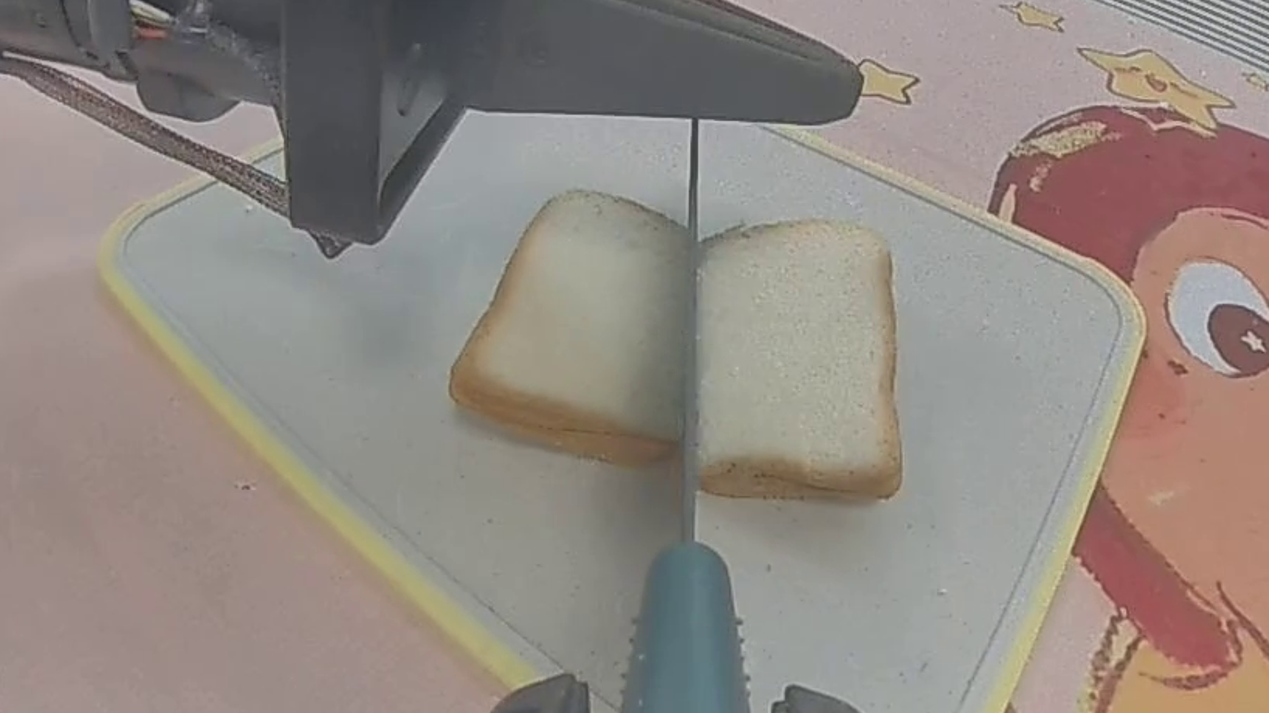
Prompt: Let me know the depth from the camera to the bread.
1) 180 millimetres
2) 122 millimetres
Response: 1) 180 millimetres

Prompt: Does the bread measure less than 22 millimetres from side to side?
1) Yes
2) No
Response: 2) No

